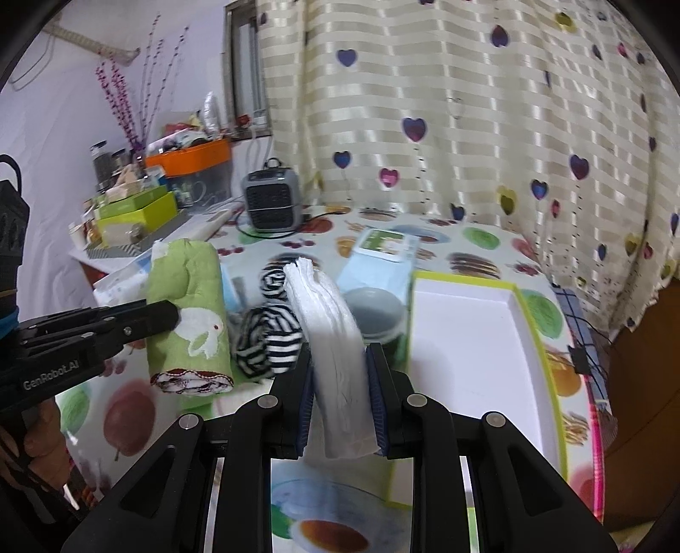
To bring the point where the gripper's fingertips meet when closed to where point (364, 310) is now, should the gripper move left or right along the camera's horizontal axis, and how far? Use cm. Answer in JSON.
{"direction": "right", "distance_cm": 2.3}

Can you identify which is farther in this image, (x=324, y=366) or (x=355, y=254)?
(x=355, y=254)

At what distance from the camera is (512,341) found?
10.39 inches

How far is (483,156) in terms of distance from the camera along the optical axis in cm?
49.3

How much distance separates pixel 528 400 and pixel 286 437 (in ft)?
0.846

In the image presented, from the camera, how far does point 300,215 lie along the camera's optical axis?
0.522 meters

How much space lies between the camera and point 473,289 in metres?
0.327

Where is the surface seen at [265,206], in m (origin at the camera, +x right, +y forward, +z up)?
(-0.145, 0.491, 0.156)

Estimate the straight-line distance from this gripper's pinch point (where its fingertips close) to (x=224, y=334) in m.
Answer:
0.078

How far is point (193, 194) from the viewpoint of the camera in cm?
68.8

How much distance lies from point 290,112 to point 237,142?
0.275 m

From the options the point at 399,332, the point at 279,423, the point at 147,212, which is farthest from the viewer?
the point at 147,212

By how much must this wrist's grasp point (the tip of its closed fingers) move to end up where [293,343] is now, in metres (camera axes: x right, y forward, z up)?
(-0.044, 0.115, -0.019)

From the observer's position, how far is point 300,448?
0.070 m

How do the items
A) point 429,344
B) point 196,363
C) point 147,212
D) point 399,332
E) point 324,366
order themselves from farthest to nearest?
point 147,212
point 429,344
point 399,332
point 196,363
point 324,366

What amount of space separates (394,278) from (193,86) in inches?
37.37

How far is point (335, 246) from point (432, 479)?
1.458ft

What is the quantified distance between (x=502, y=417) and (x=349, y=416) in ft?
0.194

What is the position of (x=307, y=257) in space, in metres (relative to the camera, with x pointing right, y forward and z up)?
(-0.053, 0.444, 0.048)

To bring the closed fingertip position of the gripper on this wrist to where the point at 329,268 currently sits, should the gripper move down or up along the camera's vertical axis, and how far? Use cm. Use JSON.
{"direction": "up", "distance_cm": 6.4}

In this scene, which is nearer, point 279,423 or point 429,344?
point 279,423

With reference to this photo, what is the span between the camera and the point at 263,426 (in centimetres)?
6.8

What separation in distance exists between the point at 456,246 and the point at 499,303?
0.179 m

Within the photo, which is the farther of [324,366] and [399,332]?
[399,332]

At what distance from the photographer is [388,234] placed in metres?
0.363

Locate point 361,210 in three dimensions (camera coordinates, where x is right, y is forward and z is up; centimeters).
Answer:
(5.8, 63.0, 18.5)

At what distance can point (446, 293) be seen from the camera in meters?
0.340
